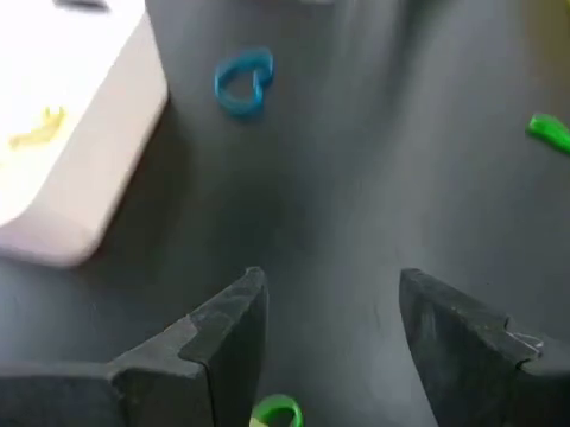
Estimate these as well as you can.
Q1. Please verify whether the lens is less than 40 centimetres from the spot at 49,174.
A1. yep

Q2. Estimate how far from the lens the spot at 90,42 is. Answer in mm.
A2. 312

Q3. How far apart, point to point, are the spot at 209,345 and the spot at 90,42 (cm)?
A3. 32.8

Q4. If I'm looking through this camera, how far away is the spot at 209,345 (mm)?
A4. 63

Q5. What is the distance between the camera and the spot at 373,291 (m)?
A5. 0.251

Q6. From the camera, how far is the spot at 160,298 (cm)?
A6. 25.7

